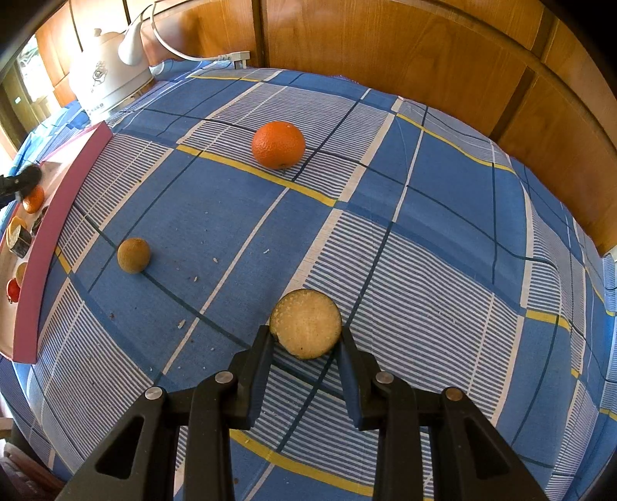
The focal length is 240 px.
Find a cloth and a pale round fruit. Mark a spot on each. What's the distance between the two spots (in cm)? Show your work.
Cloth: pixel (455, 270), depth ≈ 13.9 cm
Pale round fruit: pixel (305, 319), depth ≈ 10.4 cm
Gap across the image ≈ 10.6 cm
Depth gap = 13.9 − 10.4 = 3.5 cm
Distance = √(gap across the image² + depth gap²) = √(10.6² + 3.5²) = 11.2 cm
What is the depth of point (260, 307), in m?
0.128
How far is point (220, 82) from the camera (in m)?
0.241
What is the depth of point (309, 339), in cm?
10.2
